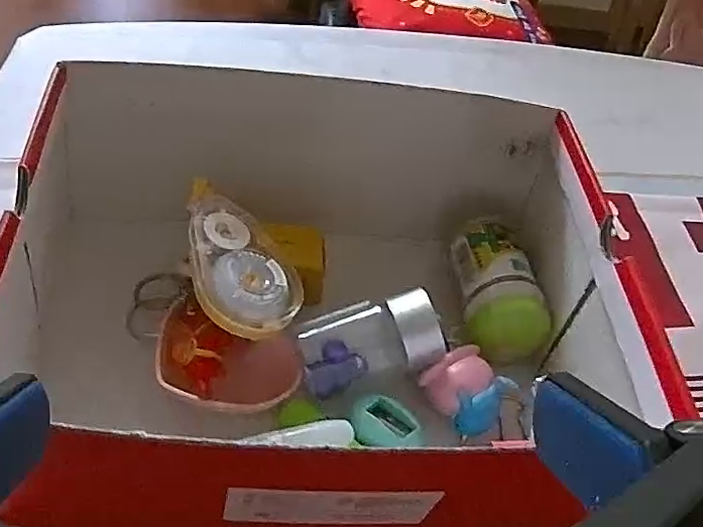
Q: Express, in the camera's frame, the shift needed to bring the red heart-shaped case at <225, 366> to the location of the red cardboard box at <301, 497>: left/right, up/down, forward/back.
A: right 35mm, down 31mm, back 90mm
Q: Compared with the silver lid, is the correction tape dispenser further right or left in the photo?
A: left
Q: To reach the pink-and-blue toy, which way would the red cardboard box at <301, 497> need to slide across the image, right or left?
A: right
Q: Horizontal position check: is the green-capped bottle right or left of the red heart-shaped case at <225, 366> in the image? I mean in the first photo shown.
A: right
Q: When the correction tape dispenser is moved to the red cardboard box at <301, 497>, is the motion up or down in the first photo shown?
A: down
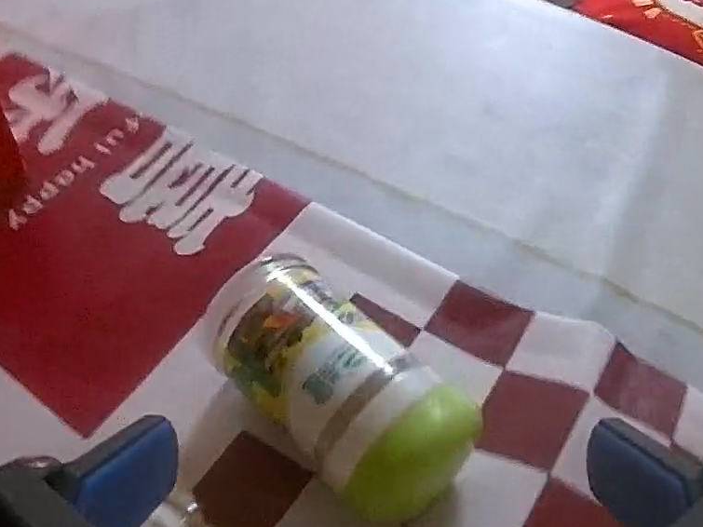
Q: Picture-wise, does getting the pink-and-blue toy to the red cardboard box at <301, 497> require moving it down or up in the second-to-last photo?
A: down
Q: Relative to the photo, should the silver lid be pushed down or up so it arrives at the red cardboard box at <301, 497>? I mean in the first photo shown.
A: down
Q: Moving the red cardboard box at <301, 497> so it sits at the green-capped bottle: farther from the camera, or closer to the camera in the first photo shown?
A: farther
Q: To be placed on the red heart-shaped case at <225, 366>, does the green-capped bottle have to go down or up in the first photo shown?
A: down
